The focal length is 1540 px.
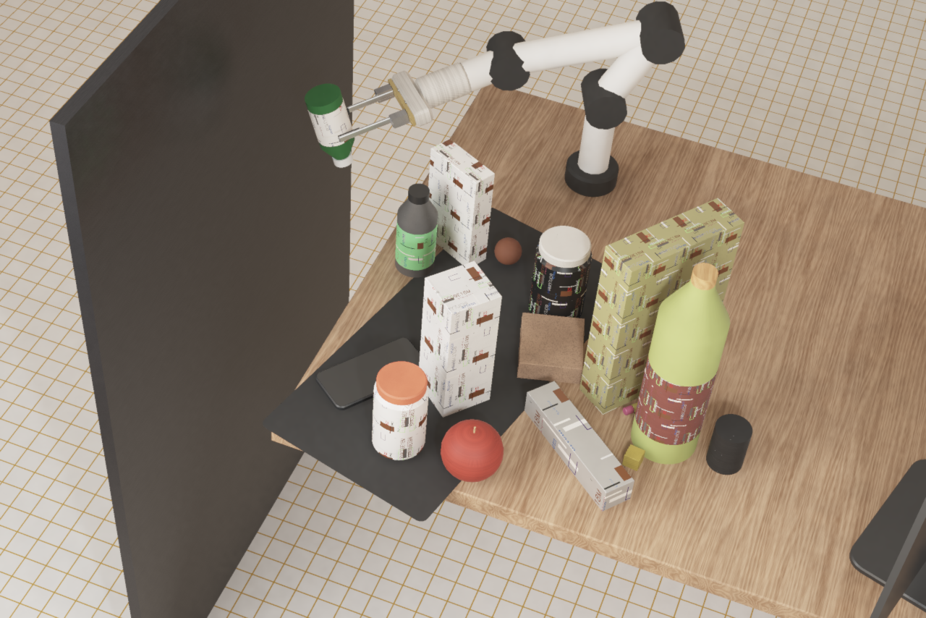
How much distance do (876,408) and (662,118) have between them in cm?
190.2

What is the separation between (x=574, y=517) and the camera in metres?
1.946

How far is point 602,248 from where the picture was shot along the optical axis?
2.290 meters

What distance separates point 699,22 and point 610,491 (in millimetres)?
2528

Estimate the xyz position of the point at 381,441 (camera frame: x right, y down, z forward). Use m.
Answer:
(-0.104, 0.169, 1.968)

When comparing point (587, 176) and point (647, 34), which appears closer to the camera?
point (647, 34)

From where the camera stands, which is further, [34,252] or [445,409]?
[34,252]

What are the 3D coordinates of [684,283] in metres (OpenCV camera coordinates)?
(0.282, -0.033, 1.961)

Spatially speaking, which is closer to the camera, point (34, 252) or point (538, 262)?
point (538, 262)

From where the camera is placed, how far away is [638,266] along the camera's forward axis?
1878mm

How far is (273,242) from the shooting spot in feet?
8.328

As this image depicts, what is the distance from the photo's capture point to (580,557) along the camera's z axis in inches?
116.52

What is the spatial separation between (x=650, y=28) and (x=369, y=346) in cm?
59.3

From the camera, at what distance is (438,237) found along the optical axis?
2.262m

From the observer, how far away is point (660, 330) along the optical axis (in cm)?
187.1

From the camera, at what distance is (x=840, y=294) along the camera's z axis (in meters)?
2.255

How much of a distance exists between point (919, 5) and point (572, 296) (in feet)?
8.563
